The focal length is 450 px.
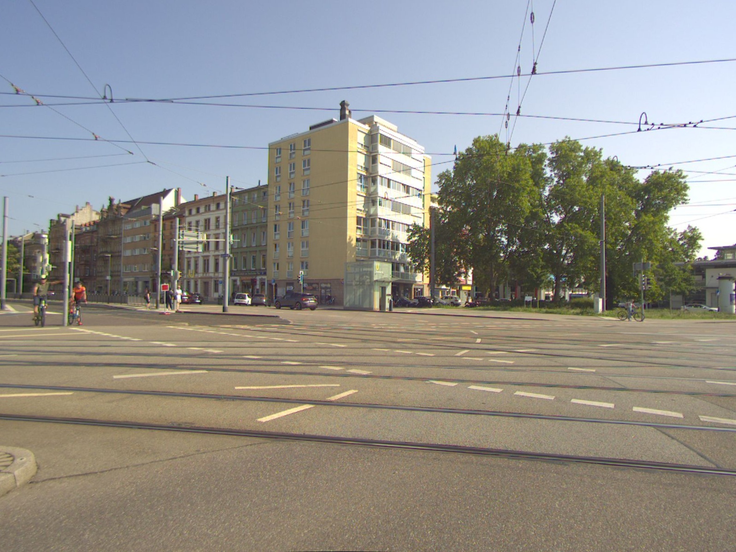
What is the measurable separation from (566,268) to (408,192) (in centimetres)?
2419

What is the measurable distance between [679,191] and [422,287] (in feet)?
116

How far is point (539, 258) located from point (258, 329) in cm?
4484

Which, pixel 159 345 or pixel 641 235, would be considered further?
pixel 641 235

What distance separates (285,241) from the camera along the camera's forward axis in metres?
63.8

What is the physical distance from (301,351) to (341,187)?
159ft

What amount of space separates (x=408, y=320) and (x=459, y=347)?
11.4 meters

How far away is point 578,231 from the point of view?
49.3 metres

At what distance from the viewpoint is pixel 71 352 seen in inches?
369

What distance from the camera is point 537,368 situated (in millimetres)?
8999

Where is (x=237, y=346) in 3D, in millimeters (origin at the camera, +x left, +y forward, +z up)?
(3298, 11255, -1703)

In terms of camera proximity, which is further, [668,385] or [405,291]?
[405,291]

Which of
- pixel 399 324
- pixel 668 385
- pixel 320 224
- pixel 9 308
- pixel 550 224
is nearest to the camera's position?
pixel 668 385

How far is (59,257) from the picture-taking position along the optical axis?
56.5 feet

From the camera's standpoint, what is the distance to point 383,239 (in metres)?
61.3

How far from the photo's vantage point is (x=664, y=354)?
37.8ft

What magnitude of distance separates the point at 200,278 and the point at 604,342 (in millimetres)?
71892

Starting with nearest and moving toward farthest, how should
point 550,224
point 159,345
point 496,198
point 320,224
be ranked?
point 159,345 → point 496,198 → point 320,224 → point 550,224

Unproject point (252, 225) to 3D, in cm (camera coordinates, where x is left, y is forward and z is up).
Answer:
(1772, 6833, 741)

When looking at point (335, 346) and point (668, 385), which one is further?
point (335, 346)

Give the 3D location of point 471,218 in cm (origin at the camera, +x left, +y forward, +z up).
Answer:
(-1201, 5363, 641)

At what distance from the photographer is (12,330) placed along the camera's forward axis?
13.5 meters

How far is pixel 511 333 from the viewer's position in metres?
16.7
